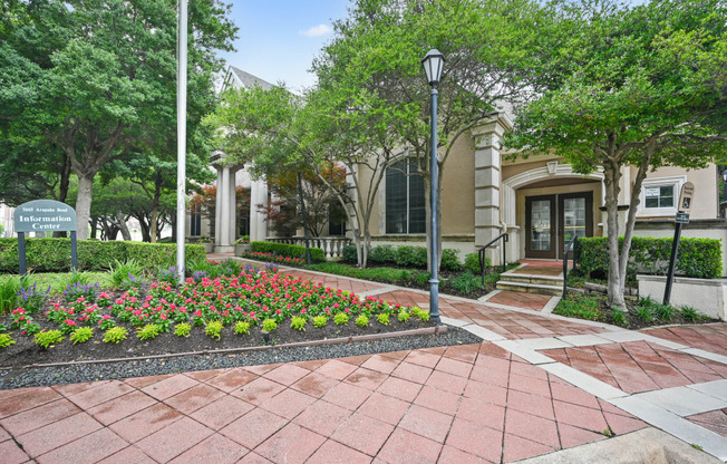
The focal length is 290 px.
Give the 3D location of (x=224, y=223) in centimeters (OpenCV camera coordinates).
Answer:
(-702, -42, 1487)

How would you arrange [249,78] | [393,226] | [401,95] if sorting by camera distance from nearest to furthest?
[401,95], [393,226], [249,78]

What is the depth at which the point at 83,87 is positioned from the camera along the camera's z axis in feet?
24.7

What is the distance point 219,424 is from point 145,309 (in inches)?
98.9

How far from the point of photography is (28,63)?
766 centimetres

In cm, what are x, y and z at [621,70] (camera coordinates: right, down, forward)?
(391, -244, 446)

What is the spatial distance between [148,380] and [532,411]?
10.5 feet

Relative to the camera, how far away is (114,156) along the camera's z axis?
10.7 m

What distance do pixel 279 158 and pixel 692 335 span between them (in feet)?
34.3

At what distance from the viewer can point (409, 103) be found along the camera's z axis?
21.7 ft

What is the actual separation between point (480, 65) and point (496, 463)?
7.07m

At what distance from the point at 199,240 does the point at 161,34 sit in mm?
13279

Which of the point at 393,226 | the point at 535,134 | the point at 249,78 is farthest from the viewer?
the point at 249,78

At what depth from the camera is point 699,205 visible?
7.61m

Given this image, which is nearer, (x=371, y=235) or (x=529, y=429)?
(x=529, y=429)

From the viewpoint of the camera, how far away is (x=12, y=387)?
8.11 ft

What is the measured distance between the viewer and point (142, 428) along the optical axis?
1960mm

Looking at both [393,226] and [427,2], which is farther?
[393,226]

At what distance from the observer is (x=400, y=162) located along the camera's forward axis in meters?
10.7

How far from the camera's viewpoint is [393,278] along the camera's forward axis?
7406 millimetres

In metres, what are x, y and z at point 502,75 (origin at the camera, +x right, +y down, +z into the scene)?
(3.02, -3.41, 6.39)

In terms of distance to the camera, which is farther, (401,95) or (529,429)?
(401,95)

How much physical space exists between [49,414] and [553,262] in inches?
417
